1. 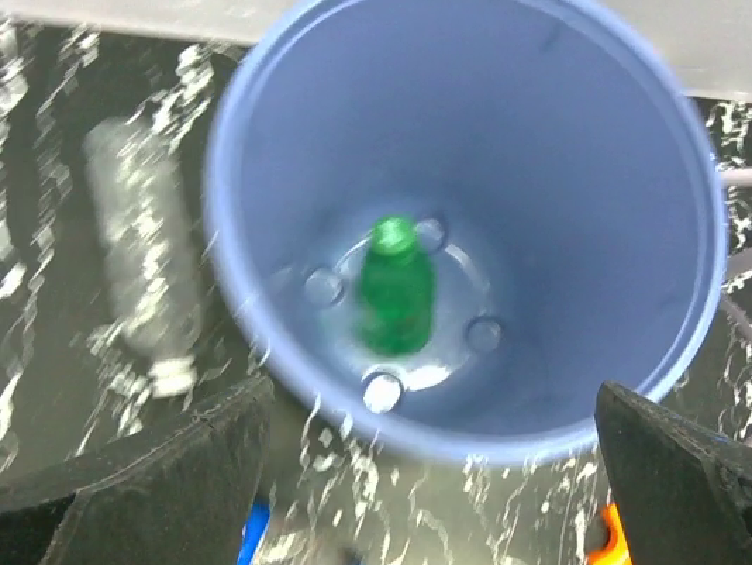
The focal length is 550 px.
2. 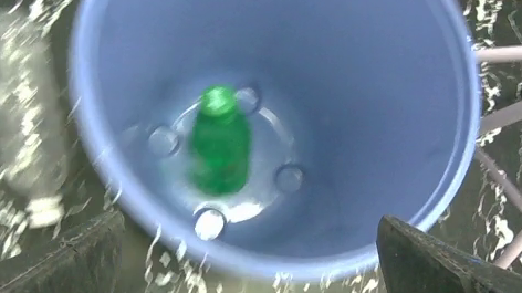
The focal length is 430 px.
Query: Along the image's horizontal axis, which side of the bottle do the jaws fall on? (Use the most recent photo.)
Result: Right.
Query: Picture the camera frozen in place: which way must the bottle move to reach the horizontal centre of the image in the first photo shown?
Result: Right.
